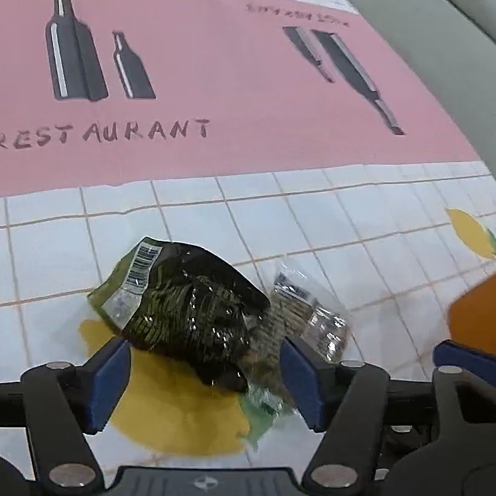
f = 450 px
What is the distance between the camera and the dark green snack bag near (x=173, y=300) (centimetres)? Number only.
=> 22.6
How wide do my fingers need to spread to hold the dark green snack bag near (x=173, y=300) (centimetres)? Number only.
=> 6.1
